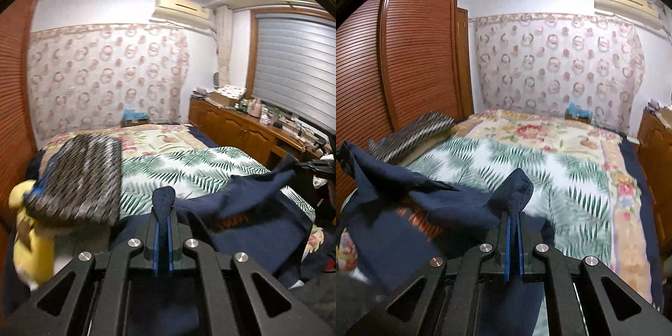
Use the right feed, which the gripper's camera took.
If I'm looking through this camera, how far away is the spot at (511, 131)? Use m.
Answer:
Approximately 1.220 meters.
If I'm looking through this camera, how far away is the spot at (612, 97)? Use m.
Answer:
Approximately 1.653 meters.
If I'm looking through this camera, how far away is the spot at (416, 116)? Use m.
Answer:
Approximately 1.002 meters.
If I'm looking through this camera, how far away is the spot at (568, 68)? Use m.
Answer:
Approximately 1.733 meters.
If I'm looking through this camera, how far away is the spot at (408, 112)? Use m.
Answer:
Approximately 0.927 meters.
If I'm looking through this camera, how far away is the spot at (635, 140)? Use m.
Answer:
Approximately 1.675 meters.
